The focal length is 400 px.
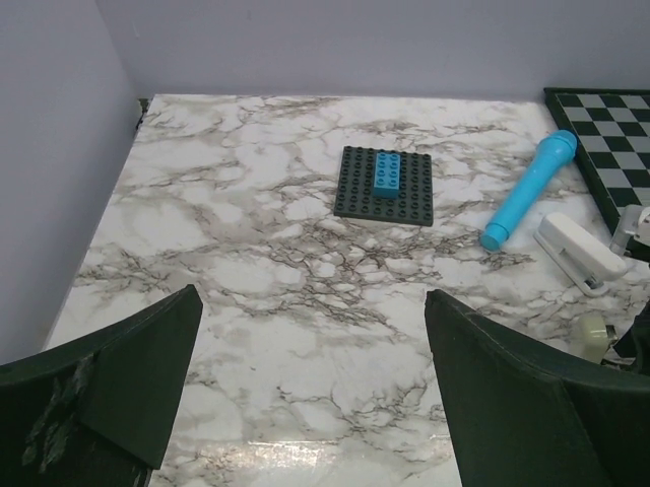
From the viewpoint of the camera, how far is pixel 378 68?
64.3 centimetres

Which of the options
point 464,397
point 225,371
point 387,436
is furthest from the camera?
point 225,371

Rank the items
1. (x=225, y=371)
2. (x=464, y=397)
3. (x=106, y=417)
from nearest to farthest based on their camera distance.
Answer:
1. (x=106, y=417)
2. (x=464, y=397)
3. (x=225, y=371)

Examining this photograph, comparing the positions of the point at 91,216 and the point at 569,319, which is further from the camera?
the point at 91,216

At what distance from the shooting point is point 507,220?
0.48 metres

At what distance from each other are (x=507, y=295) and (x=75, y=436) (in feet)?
1.50

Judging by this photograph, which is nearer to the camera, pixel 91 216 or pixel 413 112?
pixel 91 216

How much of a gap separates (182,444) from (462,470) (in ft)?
1.07

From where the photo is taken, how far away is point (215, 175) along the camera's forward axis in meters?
0.56

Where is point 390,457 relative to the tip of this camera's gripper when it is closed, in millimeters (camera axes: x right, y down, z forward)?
(63, 171, 210)

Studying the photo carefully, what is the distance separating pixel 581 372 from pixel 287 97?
66.7 centimetres

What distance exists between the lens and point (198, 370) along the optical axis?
0.40m

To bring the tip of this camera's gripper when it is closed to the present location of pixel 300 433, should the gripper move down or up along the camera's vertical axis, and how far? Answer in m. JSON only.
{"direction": "down", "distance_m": 0.154}

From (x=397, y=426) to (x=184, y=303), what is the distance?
0.30 m

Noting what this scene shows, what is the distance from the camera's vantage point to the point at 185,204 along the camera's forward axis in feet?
1.74

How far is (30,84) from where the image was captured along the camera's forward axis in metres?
0.44

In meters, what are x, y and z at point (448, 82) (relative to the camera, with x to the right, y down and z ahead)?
(0.201, -0.277, 0.660)

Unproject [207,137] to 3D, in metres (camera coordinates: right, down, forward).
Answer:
(-0.184, -0.170, 0.608)

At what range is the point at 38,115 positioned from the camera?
1.475 feet

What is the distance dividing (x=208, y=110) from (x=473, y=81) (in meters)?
0.44

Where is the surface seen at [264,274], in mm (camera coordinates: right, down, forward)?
(-74, 31, 468)

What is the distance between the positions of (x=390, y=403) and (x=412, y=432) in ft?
0.11

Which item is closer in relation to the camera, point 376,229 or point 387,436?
point 387,436

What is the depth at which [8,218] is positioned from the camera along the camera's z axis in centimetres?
40.7

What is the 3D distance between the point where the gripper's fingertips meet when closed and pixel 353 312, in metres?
0.30

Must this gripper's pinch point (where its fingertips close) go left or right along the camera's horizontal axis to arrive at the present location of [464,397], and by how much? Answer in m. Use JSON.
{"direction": "right", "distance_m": 0.044}

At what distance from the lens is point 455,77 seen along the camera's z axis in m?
0.65
